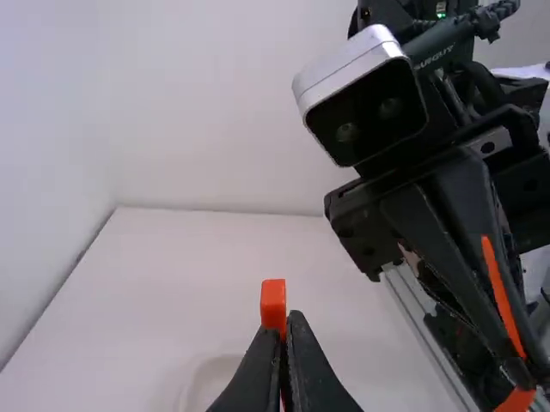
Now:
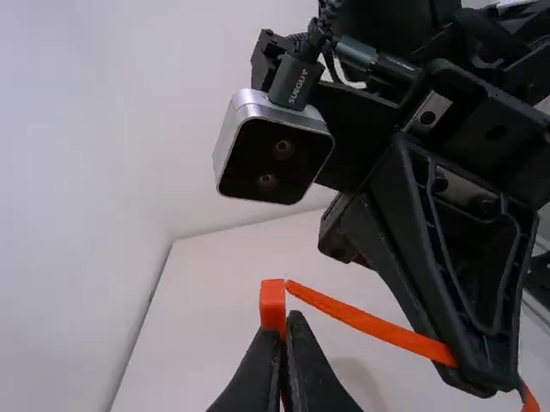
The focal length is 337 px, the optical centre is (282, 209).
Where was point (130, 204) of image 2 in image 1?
[84, 157]
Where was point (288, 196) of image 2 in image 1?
moved
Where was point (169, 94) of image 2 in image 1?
[158, 61]
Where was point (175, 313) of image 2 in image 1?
[103, 278]
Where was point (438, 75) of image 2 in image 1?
moved
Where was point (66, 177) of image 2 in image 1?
[27, 110]
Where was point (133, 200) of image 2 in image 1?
[89, 153]
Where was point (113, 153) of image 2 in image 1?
[81, 99]
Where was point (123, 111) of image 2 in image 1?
[104, 61]
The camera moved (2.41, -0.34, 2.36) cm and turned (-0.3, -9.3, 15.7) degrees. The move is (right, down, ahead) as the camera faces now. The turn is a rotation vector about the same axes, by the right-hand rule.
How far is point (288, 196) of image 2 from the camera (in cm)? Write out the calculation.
Match in image 1: it moved, so can't triangulate
Depth ≈ 15.0 cm
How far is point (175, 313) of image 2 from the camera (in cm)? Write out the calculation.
Match in image 1: (103, 278)
Lens distortion: small
With the camera's turn undone = (103, 278) rotated by (0.3, 9.3, -15.7) degrees = (190, 308)
Shift in x = 190 − 175 = 15 px
Pixels from centre = 190 − 282 = -92 px
Depth = (focal length × move right − pixels from centre × move ahead) / shift = (337 × 2.41 − (-92) × 2.36) / 15 = (812.17 − (-217.12)) / 15 = 1029.29 / 15 = 68.6 cm
